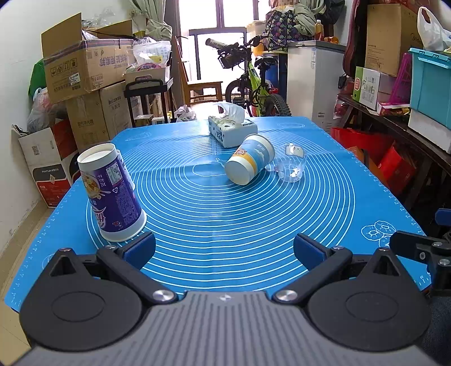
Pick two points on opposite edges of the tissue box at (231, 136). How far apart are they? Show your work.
True span ≈ 6.4 cm
Opposite edges: (231, 147), (233, 120)
Span in the image = sqrt((233 - 231)^2 + (147 - 120)^2) = 27 px
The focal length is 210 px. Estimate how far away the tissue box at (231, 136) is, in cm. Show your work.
Distance = focal length * true span / span in the image = 210 * 6.4 / 27 = 49.8 cm
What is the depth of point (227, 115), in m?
0.52
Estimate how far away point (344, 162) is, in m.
0.42
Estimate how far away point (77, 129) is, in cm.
80.1
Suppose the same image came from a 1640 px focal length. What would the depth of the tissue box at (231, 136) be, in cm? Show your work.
Distance = focal length * true span / span in the image = 1640 * 6.4 / 27 = 388.7 cm
